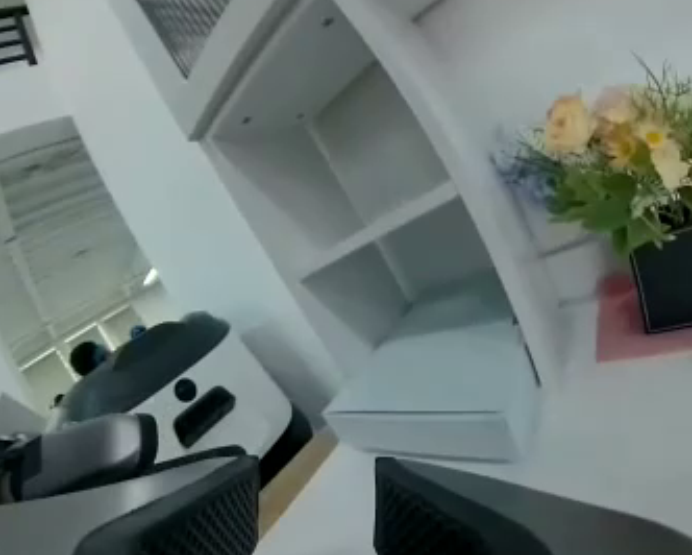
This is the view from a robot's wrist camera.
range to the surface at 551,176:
38 centimeters
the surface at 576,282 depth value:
46 centimeters
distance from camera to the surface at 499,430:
26 centimeters
